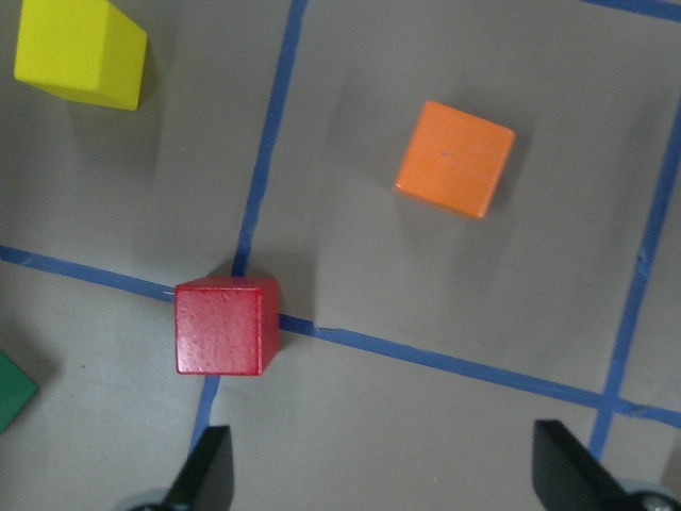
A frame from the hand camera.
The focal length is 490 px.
What's the sideways correction so the jaws line up with the red block at pixel (226, 314)?
A: left 7.5 cm
B: right 7.5 cm
A: left 7.5 cm
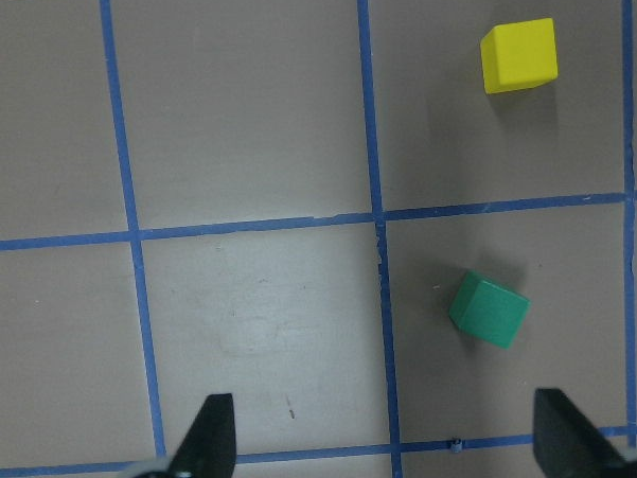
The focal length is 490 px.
What's the sideways correction so the jaws line up with the yellow cube at pixel (519, 49)?
A: right 13.6 cm
B: left 13.6 cm
A: right 13.6 cm
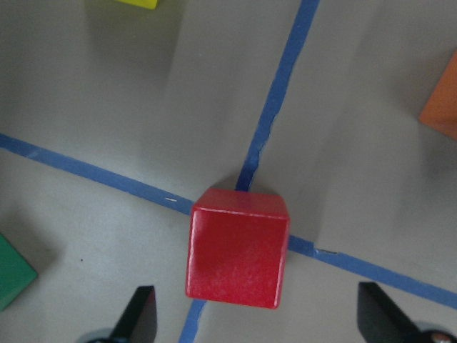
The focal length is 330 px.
What's the sideways correction so the jaws line up with the green cube at pixel (18, 274)?
A: right 15.2 cm
B: left 15.2 cm
B: left 15.2 cm
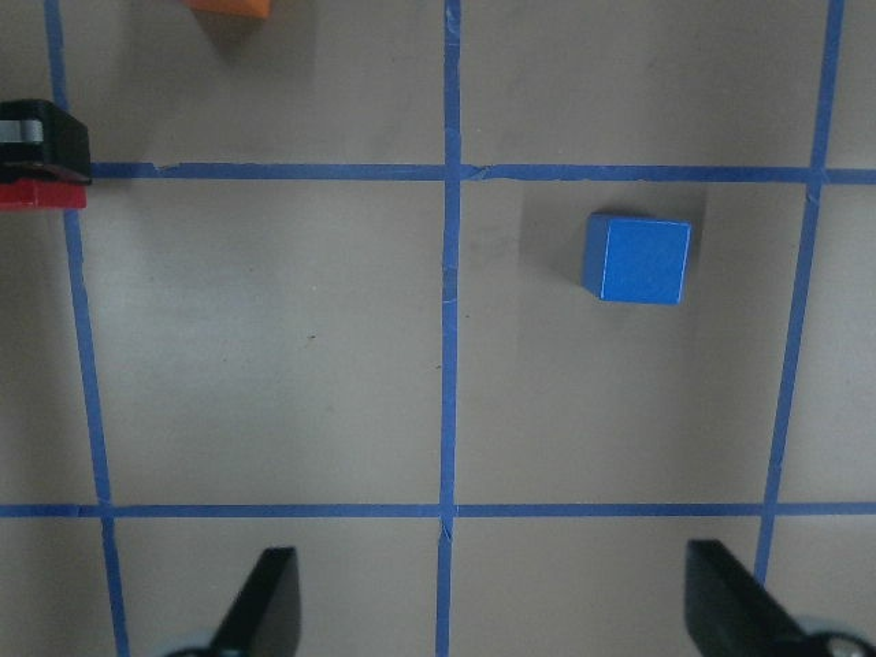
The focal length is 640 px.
What's the sideways correction so the jaws line up with the blue block at pixel (634, 253)?
A: right 10.2 cm
B: left 10.2 cm
A: right 10.2 cm
